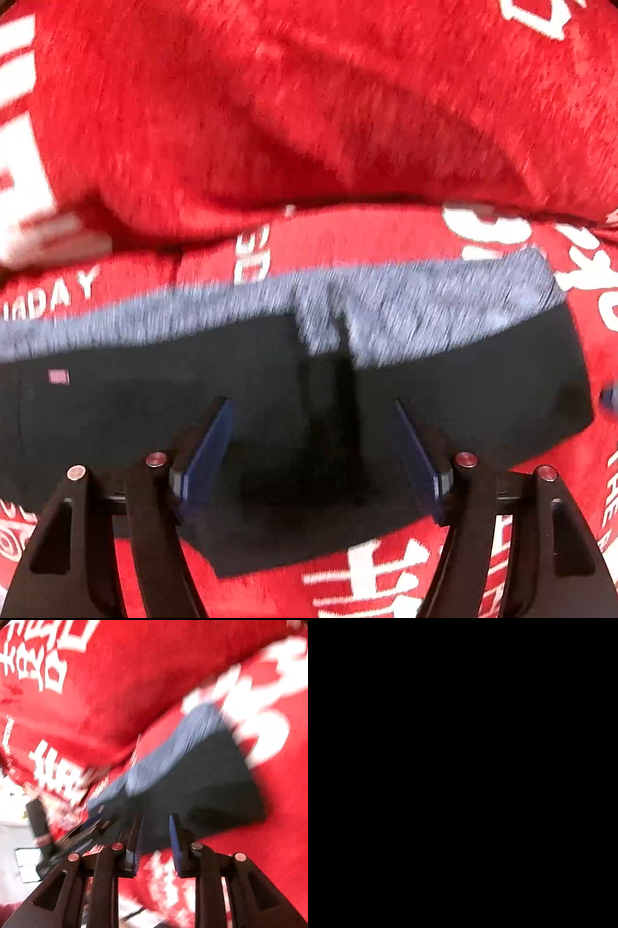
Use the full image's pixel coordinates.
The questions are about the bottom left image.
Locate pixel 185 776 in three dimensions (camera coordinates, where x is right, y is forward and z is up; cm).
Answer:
(4.7, 21.5, -0.4)

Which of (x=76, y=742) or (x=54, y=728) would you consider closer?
(x=54, y=728)

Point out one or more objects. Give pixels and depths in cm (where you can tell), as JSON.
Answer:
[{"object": "red blanket", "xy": [290, 809]}, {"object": "pants", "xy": [183, 772], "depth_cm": 21.8}]

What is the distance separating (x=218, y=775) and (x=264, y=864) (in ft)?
0.437

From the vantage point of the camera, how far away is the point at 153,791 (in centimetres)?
26.6

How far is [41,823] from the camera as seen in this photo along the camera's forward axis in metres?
0.147

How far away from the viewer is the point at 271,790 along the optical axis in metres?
0.128

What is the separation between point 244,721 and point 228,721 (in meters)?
0.024

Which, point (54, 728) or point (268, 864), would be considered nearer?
point (268, 864)

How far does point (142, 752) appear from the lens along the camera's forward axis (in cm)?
35.4

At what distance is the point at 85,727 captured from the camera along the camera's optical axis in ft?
1.055

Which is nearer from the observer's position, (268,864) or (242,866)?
(242,866)

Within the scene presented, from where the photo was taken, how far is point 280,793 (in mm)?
117

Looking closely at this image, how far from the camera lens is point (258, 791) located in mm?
139

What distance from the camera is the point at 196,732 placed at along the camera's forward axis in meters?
0.203

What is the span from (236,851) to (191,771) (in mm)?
130

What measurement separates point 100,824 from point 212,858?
0.558 feet

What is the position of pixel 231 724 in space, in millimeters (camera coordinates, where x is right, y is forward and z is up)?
(110, 180, 73)
